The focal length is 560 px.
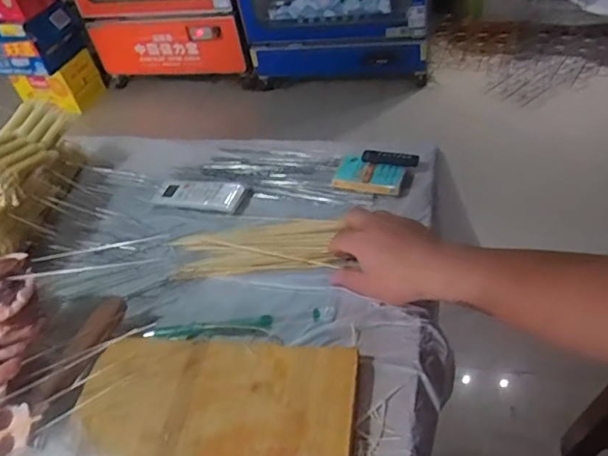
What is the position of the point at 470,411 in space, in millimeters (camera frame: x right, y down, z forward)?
(385, 425, 1276)

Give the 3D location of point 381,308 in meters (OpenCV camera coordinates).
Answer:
(0.087, 0.089, 0.614)

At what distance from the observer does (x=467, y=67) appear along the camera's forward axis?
221.8cm

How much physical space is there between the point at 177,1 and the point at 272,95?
0.555 m

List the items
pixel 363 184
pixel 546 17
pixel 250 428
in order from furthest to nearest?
pixel 546 17 → pixel 363 184 → pixel 250 428

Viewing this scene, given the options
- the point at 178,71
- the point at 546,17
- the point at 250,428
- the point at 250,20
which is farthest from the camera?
the point at 178,71

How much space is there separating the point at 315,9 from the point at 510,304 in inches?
74.04

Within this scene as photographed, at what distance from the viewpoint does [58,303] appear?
67.1cm

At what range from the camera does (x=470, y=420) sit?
1.264 meters

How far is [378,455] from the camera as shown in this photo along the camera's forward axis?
1.648 ft

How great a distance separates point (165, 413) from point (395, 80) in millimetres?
1879

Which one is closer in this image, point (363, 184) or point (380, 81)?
point (363, 184)

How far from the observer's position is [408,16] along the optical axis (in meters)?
2.051

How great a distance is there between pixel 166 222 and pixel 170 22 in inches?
74.06

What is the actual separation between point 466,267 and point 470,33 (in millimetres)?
1938

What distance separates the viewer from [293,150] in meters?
0.861

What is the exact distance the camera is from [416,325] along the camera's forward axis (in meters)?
0.595

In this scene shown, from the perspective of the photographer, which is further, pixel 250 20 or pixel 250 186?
pixel 250 20

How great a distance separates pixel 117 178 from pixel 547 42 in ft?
5.886

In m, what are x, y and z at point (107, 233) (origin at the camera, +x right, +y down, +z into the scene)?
(-0.265, 0.007, 0.765)

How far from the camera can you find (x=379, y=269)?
0.570m

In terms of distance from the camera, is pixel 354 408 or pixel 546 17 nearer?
pixel 354 408

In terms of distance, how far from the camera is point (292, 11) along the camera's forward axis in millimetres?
2188
